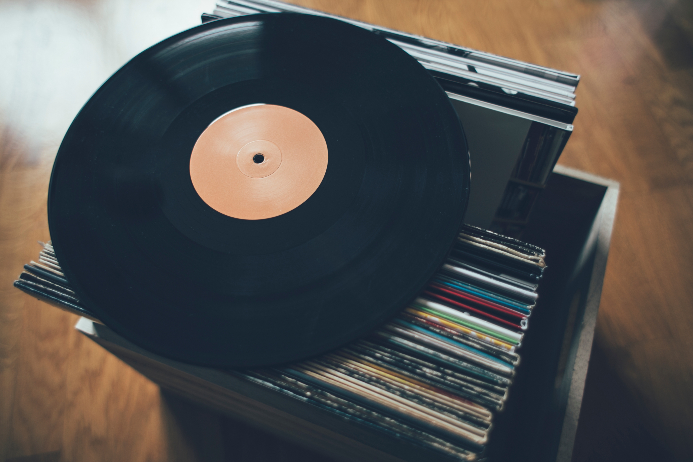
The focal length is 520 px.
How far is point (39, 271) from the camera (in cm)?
34.3
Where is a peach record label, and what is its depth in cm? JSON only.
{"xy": [258, 162], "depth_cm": 38.6}
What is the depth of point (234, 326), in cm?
31.6
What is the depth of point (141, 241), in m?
0.34
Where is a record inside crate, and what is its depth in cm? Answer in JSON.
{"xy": [260, 190], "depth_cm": 37.4}
